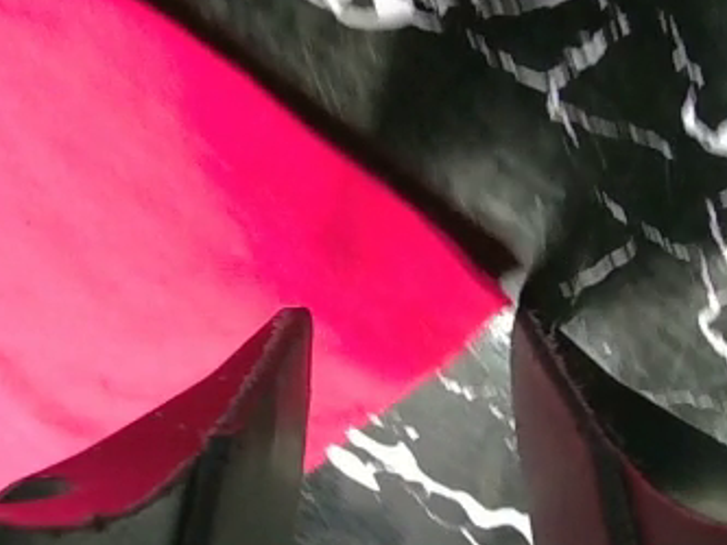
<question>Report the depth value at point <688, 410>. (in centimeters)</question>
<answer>About 15.1 cm.</answer>
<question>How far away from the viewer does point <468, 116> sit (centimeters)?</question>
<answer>Depth: 12.7 cm.</answer>
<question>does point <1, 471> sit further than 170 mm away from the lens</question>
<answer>yes</answer>
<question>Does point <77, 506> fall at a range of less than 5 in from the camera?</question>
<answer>yes</answer>
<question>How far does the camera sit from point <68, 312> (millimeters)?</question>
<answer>It's 188 mm away.</answer>
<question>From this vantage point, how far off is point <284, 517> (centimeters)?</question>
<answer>I'd say 12.2 cm.</answer>
